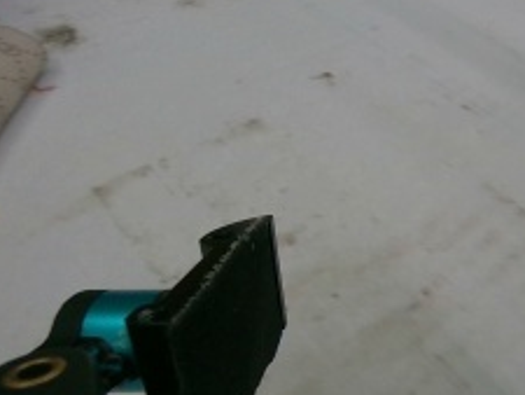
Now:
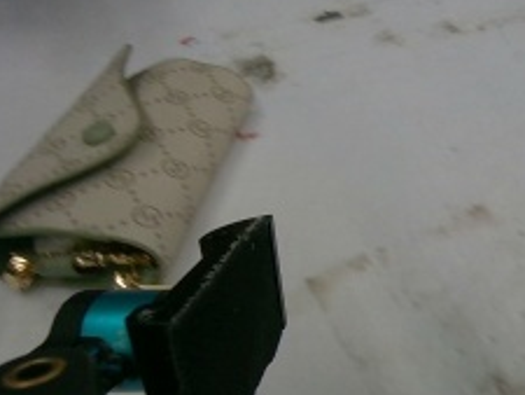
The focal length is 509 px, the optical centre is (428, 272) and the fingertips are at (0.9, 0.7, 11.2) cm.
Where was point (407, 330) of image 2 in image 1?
[182, 213]
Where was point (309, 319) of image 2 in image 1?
[93, 214]
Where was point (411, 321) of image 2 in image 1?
[185, 206]
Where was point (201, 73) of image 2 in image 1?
out of view
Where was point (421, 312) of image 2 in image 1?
[194, 198]
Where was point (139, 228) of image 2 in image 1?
out of view
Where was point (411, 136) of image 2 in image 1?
[201, 75]
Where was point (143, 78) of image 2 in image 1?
out of view
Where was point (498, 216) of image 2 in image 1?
[270, 125]
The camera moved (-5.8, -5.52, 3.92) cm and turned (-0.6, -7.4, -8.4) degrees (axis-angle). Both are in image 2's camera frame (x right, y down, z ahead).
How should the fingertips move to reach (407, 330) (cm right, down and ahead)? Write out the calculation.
Match in image 1: (182, 213)
Lens distortion: small
With the camera's turn undone = (182, 213) rotated by (0.6, 7.4, 8.4) degrees = (269, 182)
Parallax in y = 182 - 330 = -148 px
Pixels from centre = 182 - 272 = -90 px
Depth = (focal length * move down - pixels from centre * move ahead) / parallax = (509 * (-5.52) - (-90) * 3.92) / (-148) = (-2809.68 - (-352.8)) / (-148) = -2456.88 / (-148) = 16.6 cm
Right of the camera = (x - centre x) * depth / focal length = (407 - 428) * 16.6 / 509 = -0.7 cm
Down from the camera = (y - centre y) * depth / focal length = (330 - 272) * 16.6 / 509 = 1.9 cm
From the fingertips = (right, down, depth) - fingertips = (-0.7, 1.9, 16.6) - (0.9, 0.7, 11.2) = (-1.6, 1.2, 5.4) cm
Between the fingers? no
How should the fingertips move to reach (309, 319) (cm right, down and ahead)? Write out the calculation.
Match in image 1: (93, 214)
Lens distortion: small
With the camera's turn undone = (93, 214) rotated by (0.6, 7.4, 8.4) degrees = (191, 172)
Parallax in y = 172 - 319 = -147 px
Pixels from centre = 172 - 272 = -100 px
Depth = (focal length * move down - pixels from centre * move ahead) / parallax = (509 * (-5.52) - (-100) * 3.92) / (-147) = (-2809.68 - (-392)) / (-147) = -2417.68 / (-147) = 16.4 cm
Right of the camera = (x - centre x) * depth / focal length = (309 - 428) * 16.4 / 509 = -3.8 cm
Down from the camera = (y - centre y) * depth / focal length = (319 - 272) * 16.4 / 509 = 1.5 cm
From the fingertips = (right, down, depth) - fingertips = (-3.8, 1.5, 16.4) - (0.9, 0.7, 11.2) = (-4.7, 0.8, 5.2) cm
Between the fingers? no
